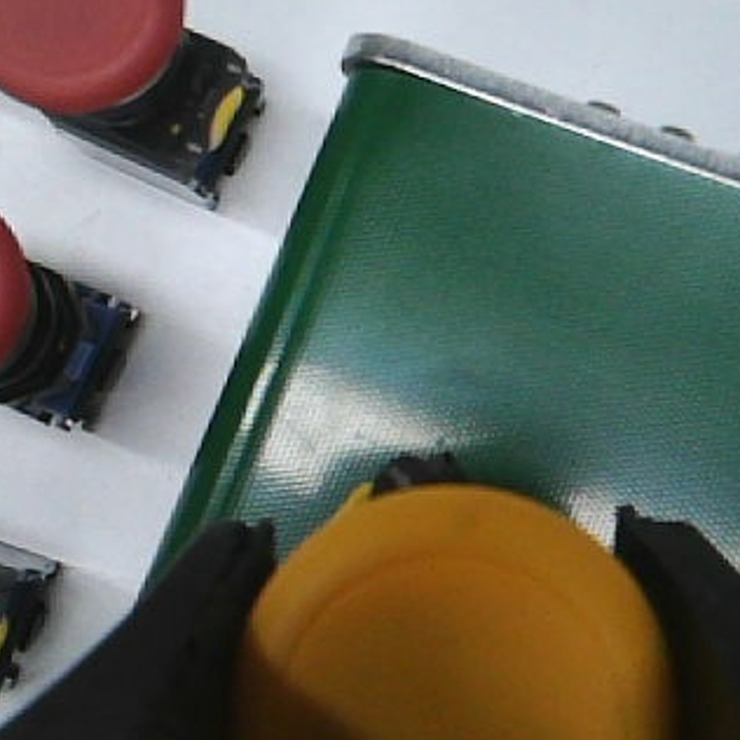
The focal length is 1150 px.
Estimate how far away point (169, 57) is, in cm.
19.7
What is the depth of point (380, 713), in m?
0.095
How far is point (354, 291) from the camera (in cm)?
19.1
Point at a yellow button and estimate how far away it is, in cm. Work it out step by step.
Location: (455, 736)
Endpoints: (235, 716), (673, 716)
Span in the image = 673 − 235 = 438 px
True span ≈ 3.7 cm
Depth = focal length × true span ÷ span in the image = 1150 × 3.7 ÷ 438 = 9.7 cm
